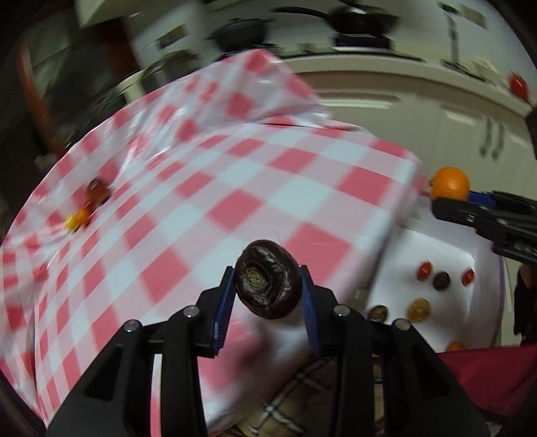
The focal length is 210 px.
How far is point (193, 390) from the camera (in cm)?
4.0
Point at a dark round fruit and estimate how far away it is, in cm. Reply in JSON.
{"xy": [267, 279], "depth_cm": 10.3}
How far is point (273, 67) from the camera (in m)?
0.317
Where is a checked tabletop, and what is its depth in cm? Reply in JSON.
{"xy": [235, 175], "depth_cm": 29.8}
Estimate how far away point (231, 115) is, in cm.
42.3
